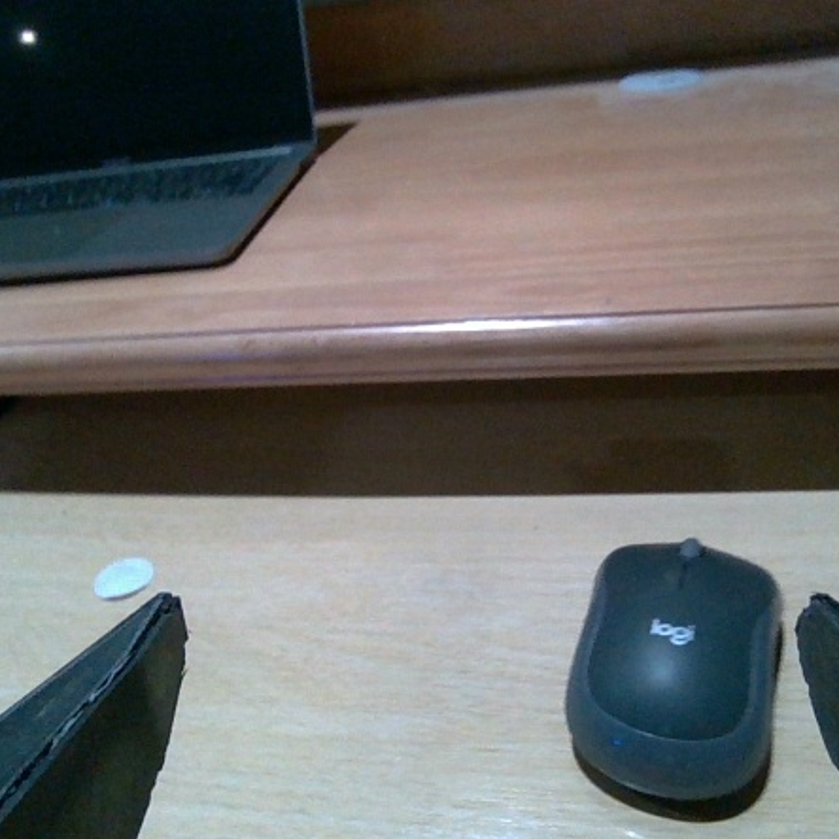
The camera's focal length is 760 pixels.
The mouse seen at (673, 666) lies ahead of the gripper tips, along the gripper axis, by 7.5 cm.
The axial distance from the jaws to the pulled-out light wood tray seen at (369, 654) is 12.3 cm.
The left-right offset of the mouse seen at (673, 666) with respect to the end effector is 6.1 cm to the right.
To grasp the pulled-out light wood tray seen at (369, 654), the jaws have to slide left.
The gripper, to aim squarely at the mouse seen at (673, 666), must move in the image down.
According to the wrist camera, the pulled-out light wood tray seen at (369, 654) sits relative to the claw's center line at 12.9 cm down.
